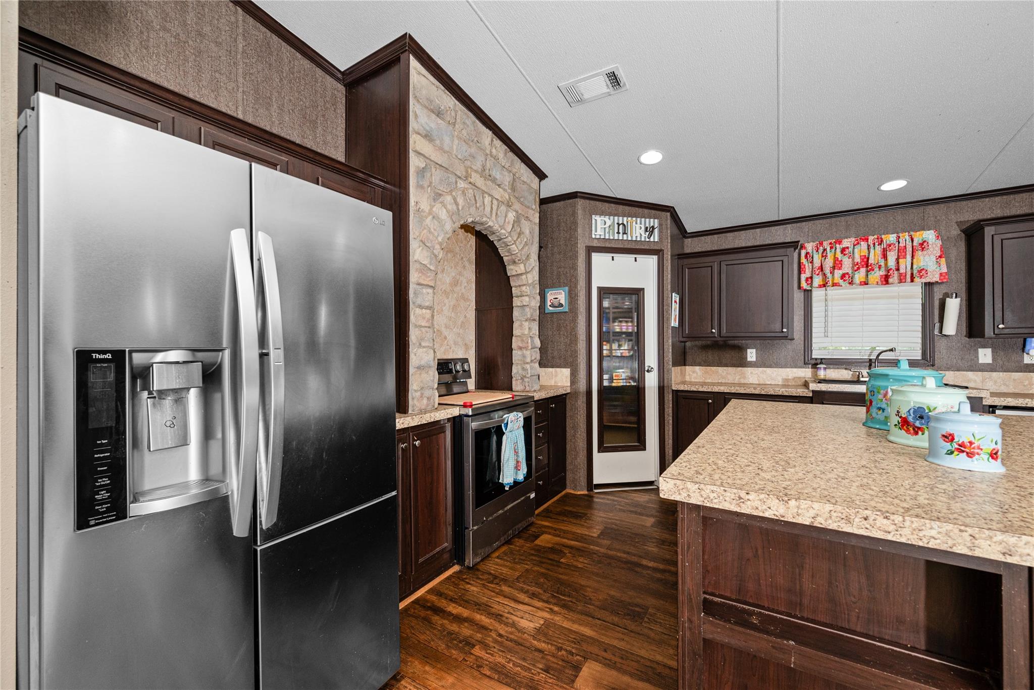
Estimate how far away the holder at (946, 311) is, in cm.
310.4
